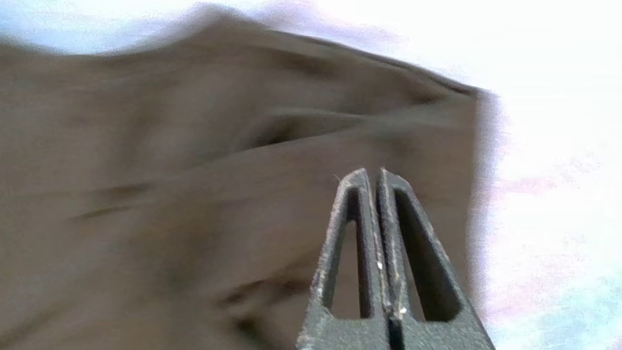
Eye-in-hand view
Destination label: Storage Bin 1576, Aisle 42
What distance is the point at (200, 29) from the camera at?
250 millimetres

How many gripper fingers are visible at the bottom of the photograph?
Two fingers

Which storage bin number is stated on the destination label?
The label states storage bin number 1576.

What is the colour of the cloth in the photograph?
Dark greyish brown

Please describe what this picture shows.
The picture shows a blurred, wrinkled piece of cloth lying on a pale surface, with the tips of a gripper in front of it.

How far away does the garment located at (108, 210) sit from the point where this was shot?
242 millimetres

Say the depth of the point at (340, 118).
215 millimetres

